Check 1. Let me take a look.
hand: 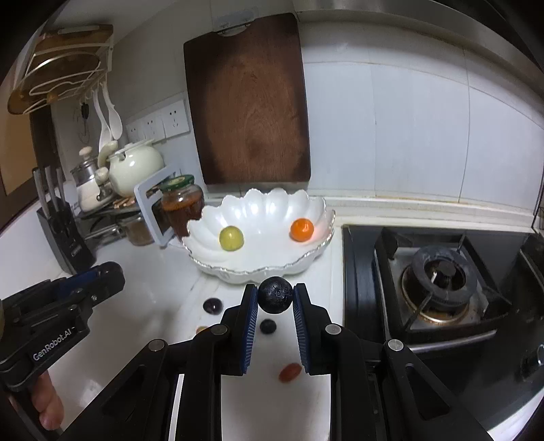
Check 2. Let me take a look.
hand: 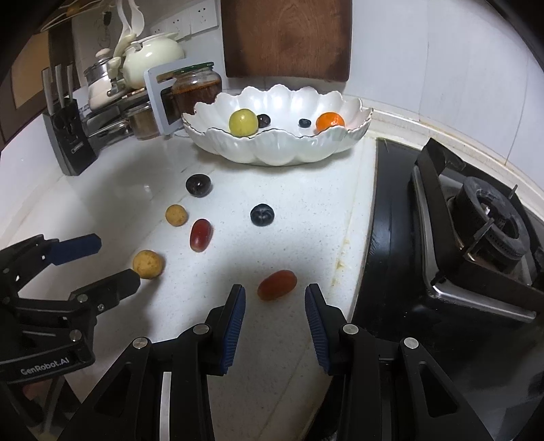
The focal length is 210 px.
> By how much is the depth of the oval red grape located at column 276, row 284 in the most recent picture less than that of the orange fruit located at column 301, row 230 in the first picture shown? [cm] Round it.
24 centimetres.
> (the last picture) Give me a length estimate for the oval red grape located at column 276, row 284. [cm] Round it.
3 centimetres.
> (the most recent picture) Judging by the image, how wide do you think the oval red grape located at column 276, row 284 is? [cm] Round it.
2 centimetres.
